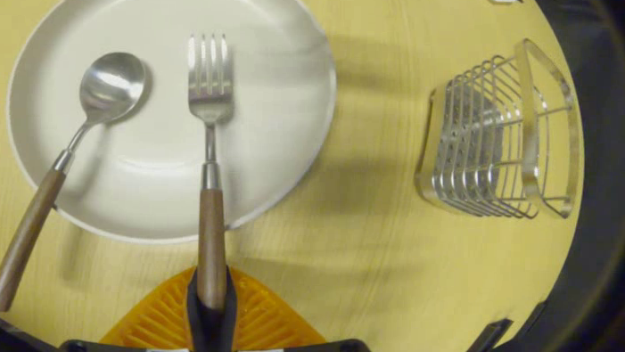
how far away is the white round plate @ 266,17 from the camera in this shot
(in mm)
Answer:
187 millimeters
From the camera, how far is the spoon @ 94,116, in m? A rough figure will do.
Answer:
0.14 meters
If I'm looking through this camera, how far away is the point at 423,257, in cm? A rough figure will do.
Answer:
22 centimeters
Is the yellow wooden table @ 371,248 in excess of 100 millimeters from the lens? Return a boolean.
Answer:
True
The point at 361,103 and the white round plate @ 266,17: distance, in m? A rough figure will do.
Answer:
0.10 meters
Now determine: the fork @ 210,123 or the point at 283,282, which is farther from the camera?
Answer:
The point at 283,282
